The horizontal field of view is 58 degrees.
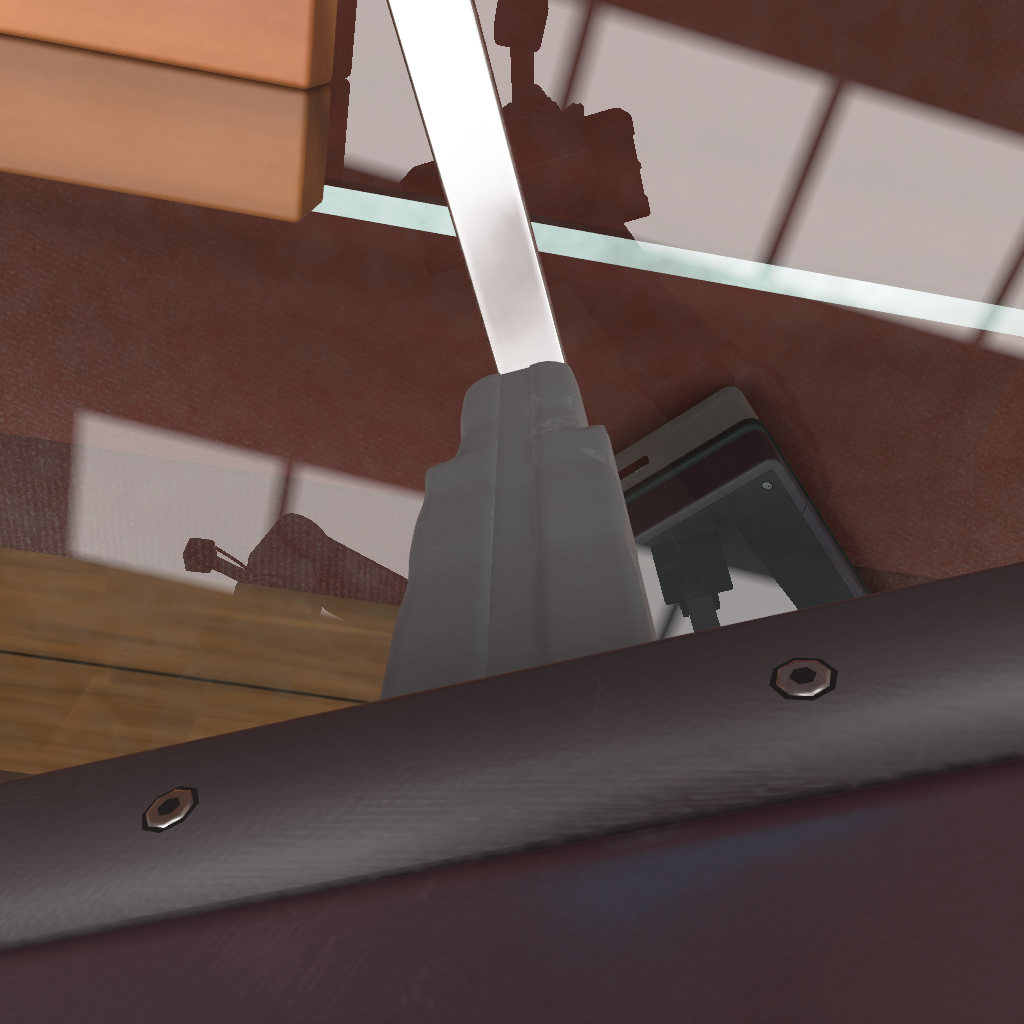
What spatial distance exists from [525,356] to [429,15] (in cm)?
8.8

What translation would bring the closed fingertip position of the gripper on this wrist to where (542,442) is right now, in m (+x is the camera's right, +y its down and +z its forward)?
(0.001, 0.007, -0.042)

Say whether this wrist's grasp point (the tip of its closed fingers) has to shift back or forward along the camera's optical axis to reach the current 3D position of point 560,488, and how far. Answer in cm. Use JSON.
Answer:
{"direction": "back", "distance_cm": 5.7}

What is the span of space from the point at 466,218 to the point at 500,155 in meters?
0.02

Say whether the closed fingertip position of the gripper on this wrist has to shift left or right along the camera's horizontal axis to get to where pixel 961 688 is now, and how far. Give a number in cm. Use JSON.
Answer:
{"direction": "right", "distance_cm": 2.7}

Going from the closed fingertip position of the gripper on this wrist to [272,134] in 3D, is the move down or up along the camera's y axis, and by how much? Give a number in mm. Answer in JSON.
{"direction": "up", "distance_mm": 70}

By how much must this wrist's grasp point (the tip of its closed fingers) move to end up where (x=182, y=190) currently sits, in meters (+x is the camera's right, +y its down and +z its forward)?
(-0.082, -0.059, 0.035)

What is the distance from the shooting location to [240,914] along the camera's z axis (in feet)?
0.20

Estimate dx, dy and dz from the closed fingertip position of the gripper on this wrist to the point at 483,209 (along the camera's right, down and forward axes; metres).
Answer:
(-0.011, -0.062, 0.059)

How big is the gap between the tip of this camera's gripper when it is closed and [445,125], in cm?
9.6

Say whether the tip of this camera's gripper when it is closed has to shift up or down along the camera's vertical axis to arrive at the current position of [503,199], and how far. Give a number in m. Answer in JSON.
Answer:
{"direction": "up", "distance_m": 0.064}

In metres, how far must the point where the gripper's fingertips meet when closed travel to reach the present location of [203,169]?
0.10

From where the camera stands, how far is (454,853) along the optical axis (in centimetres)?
6.2

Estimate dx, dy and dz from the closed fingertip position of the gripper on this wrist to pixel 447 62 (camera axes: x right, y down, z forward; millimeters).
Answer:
(-20, -93, 42)

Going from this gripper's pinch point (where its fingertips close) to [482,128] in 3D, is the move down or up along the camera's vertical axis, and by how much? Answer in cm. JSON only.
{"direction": "up", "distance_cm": 8.0}

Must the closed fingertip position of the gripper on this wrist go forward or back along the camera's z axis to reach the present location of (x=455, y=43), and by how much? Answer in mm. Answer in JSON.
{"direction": "forward", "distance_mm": 41}

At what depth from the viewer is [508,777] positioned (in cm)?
6.7

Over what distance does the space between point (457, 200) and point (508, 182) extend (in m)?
0.01

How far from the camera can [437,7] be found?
0.728ft

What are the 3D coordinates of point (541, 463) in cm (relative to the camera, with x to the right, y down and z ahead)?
(0.4, -0.7, 13.7)
